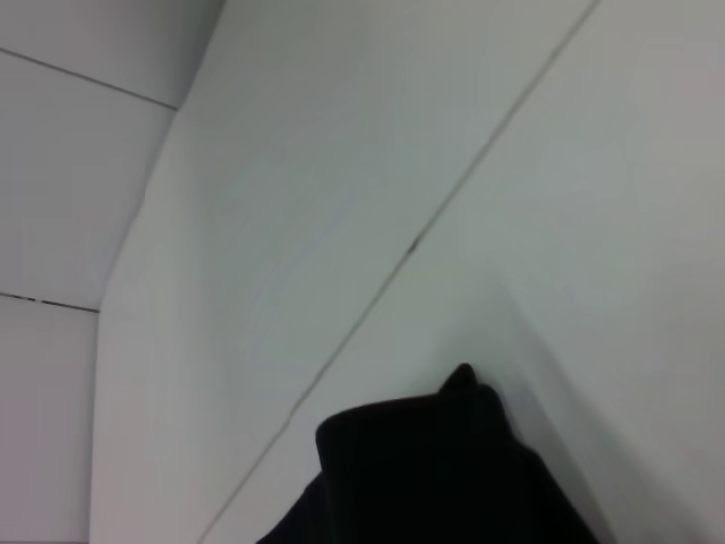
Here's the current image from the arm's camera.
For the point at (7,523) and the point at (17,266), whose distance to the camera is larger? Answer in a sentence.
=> The point at (17,266) is the farther one.
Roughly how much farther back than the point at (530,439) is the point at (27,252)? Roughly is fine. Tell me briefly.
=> 0.76 m.
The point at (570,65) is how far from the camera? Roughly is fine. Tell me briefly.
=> Roughly 0.29 m from the viewpoint.
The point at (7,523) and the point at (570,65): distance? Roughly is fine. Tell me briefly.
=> 0.87 m or so.
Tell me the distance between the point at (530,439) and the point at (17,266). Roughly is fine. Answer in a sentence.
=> They're about 0.97 m apart.
